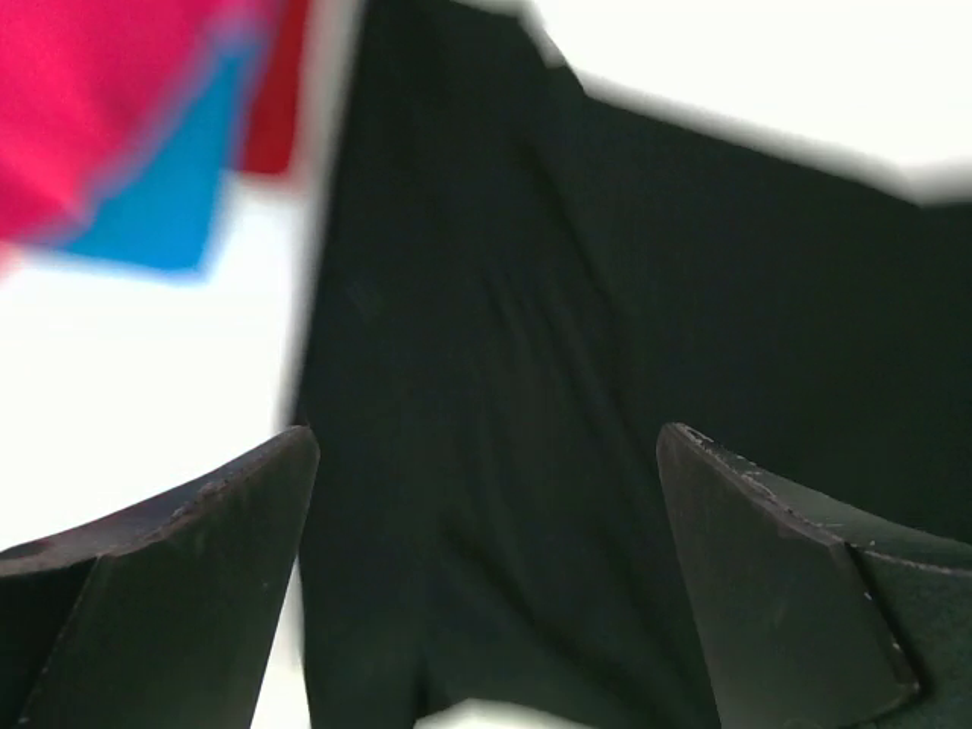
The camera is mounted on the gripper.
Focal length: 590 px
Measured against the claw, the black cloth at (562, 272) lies right.
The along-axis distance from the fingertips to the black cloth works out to 15.4cm.
